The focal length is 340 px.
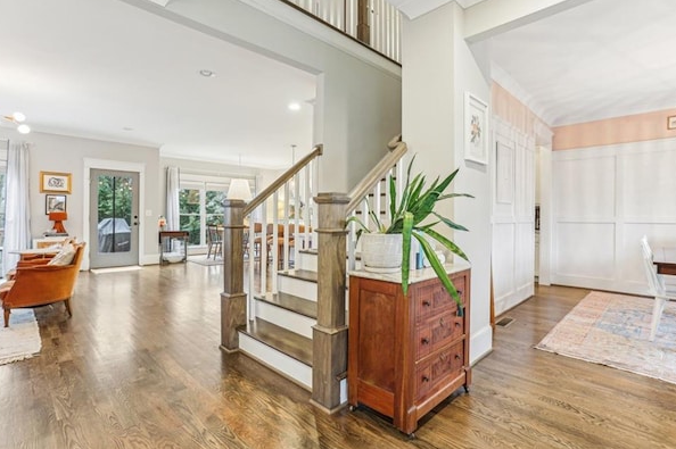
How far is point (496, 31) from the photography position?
92.8 inches

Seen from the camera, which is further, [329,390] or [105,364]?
[105,364]

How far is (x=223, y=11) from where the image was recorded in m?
2.36

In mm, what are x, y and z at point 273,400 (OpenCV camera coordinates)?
(-387, 1053, 2040)

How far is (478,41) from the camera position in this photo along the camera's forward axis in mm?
2541

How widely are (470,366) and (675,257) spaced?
2372mm

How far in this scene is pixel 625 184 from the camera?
5.00 metres

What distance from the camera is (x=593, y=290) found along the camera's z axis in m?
5.14

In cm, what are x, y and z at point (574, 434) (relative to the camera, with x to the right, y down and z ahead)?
(120, 107, 179)

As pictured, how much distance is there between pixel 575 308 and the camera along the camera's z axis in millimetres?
4163

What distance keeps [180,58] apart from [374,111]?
6.80 ft

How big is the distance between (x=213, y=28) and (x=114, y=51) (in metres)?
1.61

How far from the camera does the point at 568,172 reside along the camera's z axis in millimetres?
5465

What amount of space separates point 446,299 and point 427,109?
1365 mm

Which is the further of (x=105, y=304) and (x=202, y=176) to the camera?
(x=202, y=176)

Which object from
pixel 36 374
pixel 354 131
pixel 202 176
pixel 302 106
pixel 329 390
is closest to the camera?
pixel 329 390

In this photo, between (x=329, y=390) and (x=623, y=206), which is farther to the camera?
(x=623, y=206)

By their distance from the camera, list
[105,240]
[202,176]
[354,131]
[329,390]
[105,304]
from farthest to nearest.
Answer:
[202,176] → [105,240] → [105,304] → [354,131] → [329,390]

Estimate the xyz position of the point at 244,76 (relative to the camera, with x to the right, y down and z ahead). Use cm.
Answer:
(-108, -169, 385)

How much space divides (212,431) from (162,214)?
787cm

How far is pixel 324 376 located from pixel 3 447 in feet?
5.17

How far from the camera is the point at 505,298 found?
4.03 metres

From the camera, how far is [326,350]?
1940mm
